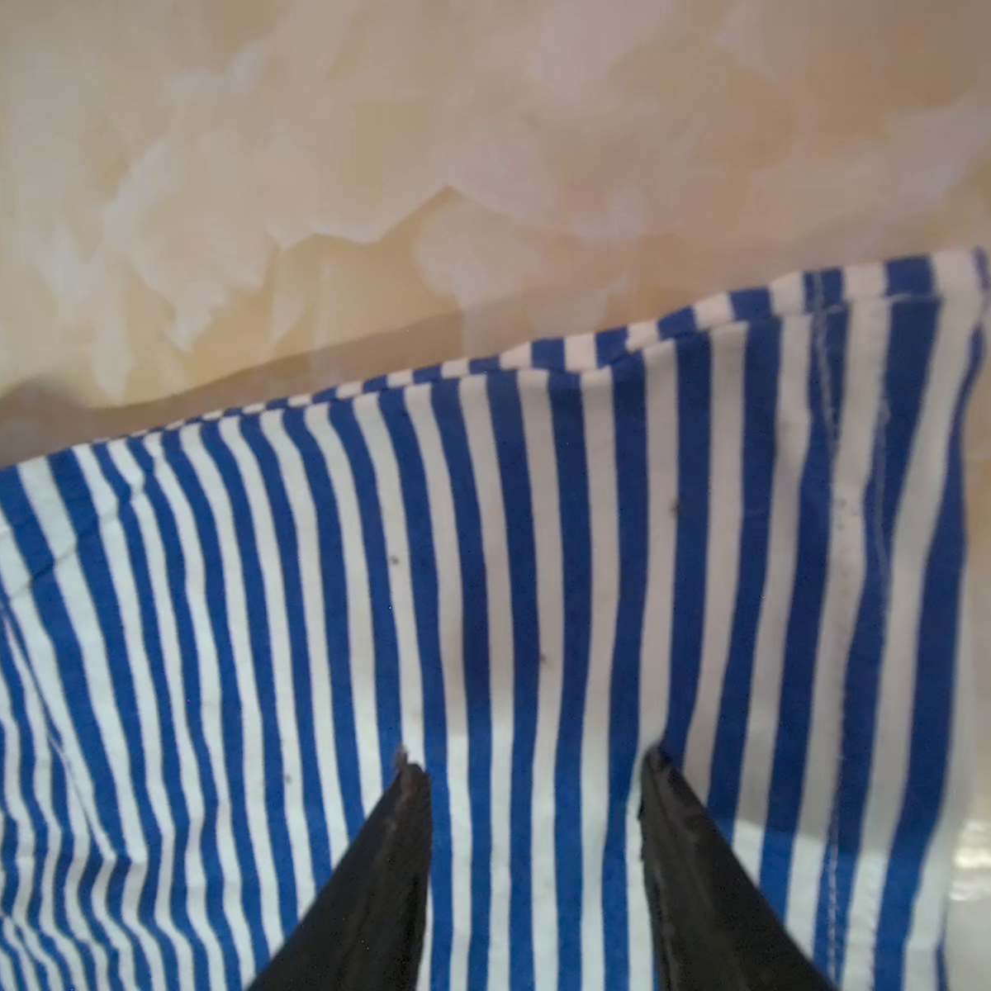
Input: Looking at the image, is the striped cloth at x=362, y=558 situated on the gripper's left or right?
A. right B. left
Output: B
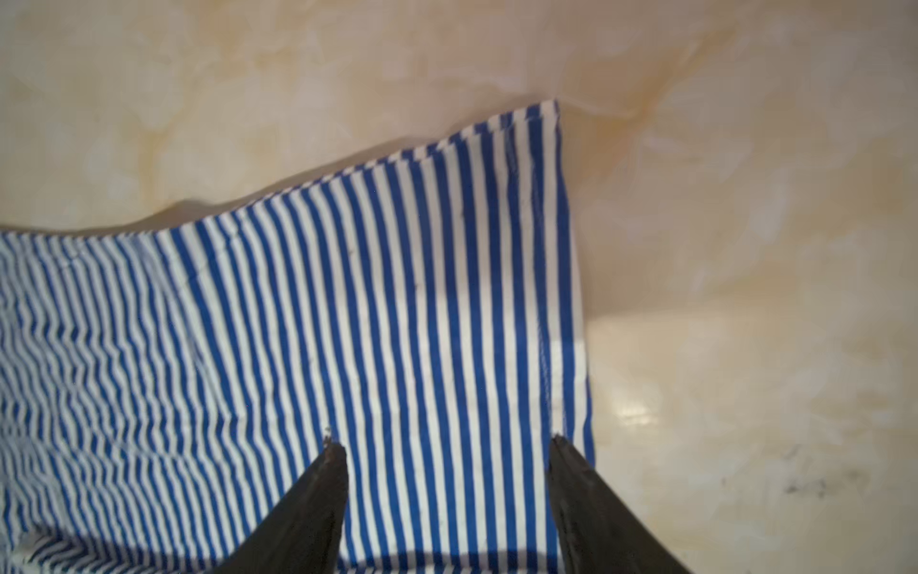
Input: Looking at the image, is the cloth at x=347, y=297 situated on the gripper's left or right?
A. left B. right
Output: A
